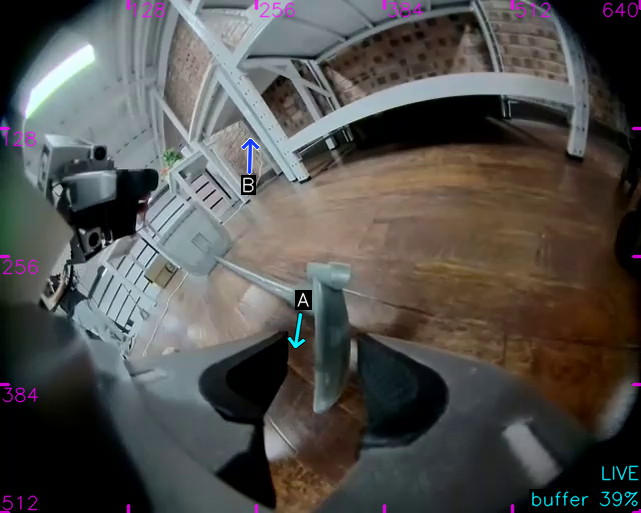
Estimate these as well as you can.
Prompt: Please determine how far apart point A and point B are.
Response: 1941 millimetres

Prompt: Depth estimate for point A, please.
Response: 159 millimetres

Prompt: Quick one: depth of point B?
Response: 1322 millimetres

